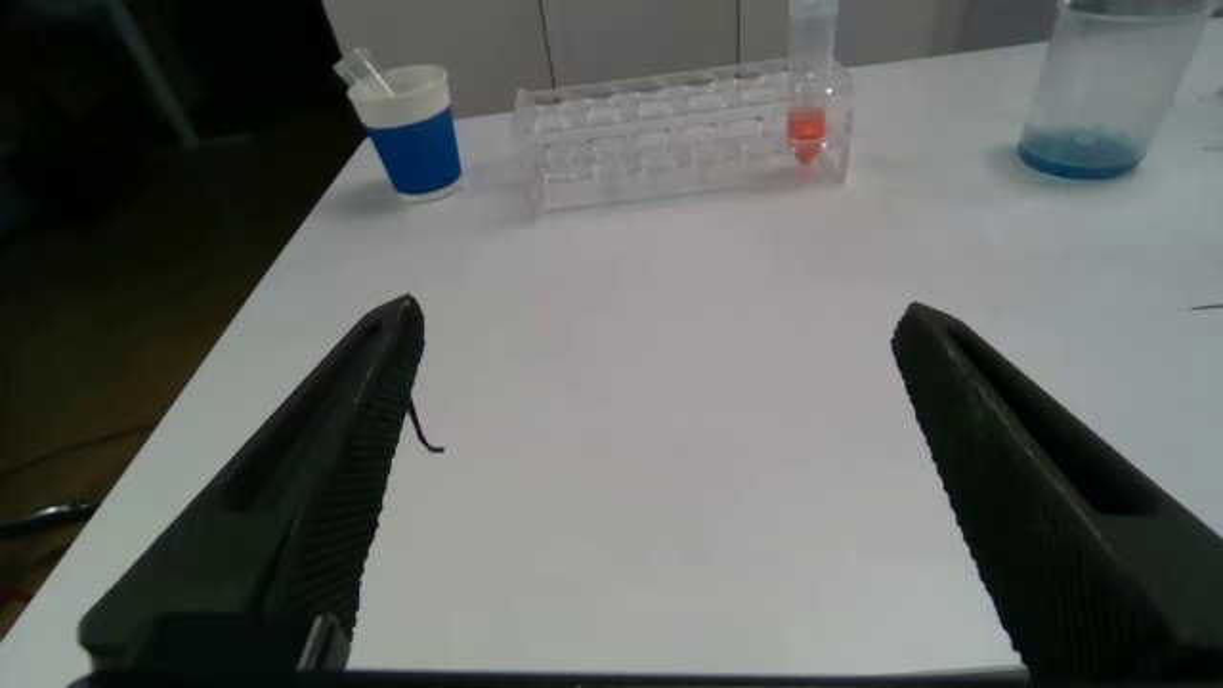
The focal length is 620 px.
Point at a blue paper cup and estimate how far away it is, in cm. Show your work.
Position in the image: (406, 117)
Edge pixels: (395, 70), (415, 202)
Size in pixels = sqrt((415 - 395)**2 + (202 - 70)**2) = 134 px
Real size ~ 10.9 cm
Distance = focal length * real size / size in pixels = 620 * 10.9 / 134 = 50.4 cm
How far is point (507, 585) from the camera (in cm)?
24.5
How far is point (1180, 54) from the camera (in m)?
0.362
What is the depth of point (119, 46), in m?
2.848
